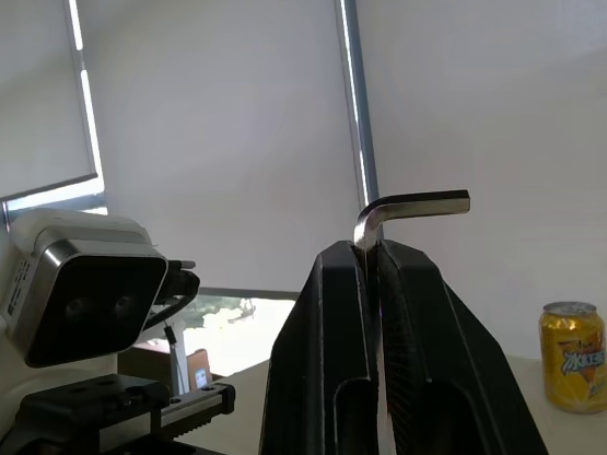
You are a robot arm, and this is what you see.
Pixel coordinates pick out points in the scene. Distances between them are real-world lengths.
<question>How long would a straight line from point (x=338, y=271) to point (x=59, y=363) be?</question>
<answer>10.7 cm</answer>
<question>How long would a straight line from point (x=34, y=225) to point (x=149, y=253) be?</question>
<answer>3.6 cm</answer>
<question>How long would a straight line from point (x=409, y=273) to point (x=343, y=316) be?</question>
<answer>1.6 cm</answer>
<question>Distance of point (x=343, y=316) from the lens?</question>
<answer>6.6 cm</answer>
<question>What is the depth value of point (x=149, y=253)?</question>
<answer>15.0 cm</answer>
